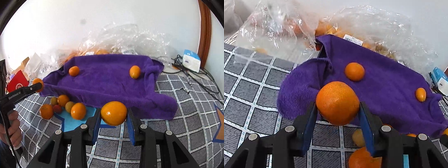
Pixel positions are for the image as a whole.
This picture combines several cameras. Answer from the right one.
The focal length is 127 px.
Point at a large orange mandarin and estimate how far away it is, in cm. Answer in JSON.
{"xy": [337, 103], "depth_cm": 10.0}
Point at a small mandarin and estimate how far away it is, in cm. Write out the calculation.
Location: (354, 72)
Endpoints: (346, 65), (362, 78)
Apparent size = √((362 - 346)² + (78 - 65)²) = 21 px
Physical size ≈ 4.1 cm
Distance from the camera = focal length × physical size / apparent size = 127 × 4.1 / 21 = 24.8 cm
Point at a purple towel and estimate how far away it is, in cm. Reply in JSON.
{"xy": [380, 78], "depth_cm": 30.6}
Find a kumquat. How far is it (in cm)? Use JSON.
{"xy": [421, 94], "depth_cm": 28.2}
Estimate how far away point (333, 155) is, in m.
0.133
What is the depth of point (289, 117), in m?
0.149
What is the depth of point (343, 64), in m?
0.289
